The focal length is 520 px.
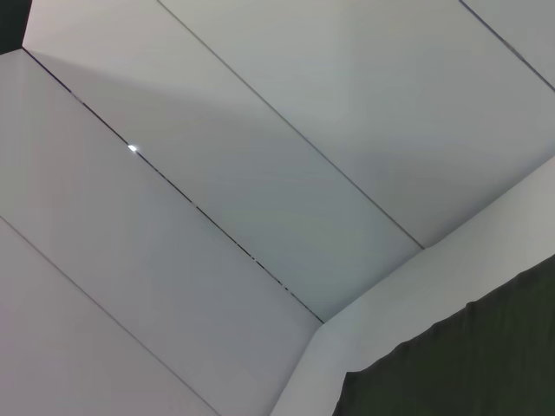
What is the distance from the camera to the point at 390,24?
0.949 m

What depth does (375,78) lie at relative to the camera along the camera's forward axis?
1.012 m

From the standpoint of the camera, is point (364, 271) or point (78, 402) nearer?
point (78, 402)

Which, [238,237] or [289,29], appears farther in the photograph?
[238,237]

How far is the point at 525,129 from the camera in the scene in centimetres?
93.3

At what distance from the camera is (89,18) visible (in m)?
1.269

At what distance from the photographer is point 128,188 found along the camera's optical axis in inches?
53.08

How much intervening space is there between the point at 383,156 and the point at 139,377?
68.0 centimetres

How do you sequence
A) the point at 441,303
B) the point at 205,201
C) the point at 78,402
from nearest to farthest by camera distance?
the point at 441,303
the point at 78,402
the point at 205,201

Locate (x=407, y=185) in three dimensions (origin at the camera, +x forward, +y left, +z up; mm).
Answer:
(1093, -259, 52)

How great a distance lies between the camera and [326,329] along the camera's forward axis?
1.313 metres

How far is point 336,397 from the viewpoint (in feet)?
3.001

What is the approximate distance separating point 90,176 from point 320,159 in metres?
0.579

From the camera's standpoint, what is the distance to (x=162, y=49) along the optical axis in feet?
3.984

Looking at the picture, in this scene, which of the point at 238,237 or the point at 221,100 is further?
the point at 238,237

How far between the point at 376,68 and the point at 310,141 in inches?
8.91

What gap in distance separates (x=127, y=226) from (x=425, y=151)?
0.720 m

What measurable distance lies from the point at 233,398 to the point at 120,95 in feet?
2.607

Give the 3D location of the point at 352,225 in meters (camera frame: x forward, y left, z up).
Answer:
(1.210, -0.162, -0.036)

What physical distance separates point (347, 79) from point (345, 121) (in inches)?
3.52

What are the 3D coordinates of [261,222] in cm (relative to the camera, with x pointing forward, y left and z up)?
(134.4, 5.4, -3.1)

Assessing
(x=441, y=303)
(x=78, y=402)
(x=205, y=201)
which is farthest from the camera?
(x=205, y=201)

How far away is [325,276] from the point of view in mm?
1334
